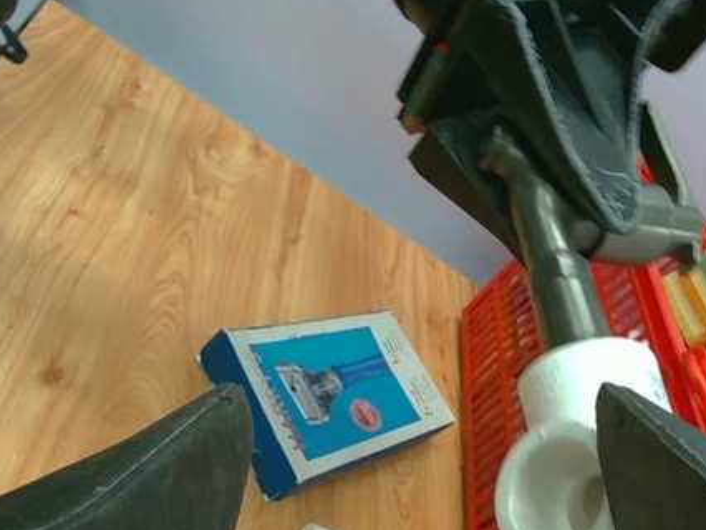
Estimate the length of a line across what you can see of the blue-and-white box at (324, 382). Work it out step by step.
Real size ≈ 11.2 cm
Opposite edges: (299, 323), (358, 462)
Size in the image = √((358 - 299)² + (462 - 323)²) = 151 px
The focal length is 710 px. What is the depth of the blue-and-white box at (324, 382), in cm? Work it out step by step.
Distance = focal length · real size / size in the image = 710 · 11.2 / 151 = 52.7 cm
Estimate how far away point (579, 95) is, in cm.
23.1
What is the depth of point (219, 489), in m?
0.103
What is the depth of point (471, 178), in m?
0.249
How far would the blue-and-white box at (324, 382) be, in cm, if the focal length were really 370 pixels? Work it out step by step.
Distance = focal length · real size / size in the image = 370 · 11.2 / 151 = 27.4 cm
